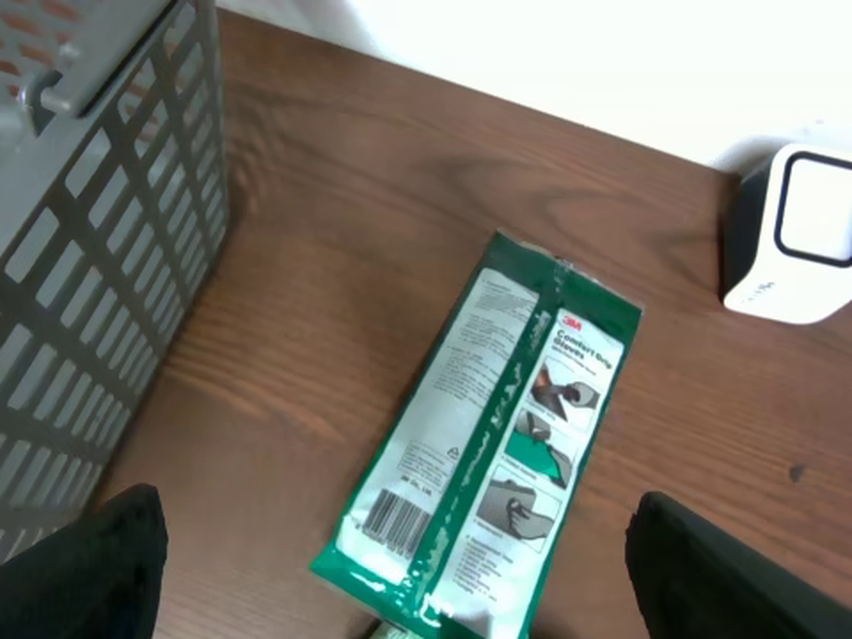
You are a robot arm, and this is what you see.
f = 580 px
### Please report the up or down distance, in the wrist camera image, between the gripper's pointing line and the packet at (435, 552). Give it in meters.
Down by 0.219 m.

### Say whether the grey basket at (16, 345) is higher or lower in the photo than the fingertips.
Higher.

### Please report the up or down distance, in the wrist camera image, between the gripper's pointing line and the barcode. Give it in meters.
Down by 0.206 m.

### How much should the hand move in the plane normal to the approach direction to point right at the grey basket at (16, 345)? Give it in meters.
Left by 0.139 m / down by 0.028 m.

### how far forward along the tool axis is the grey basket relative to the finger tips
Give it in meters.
Roughly 0.111 m.

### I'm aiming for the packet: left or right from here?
Right.

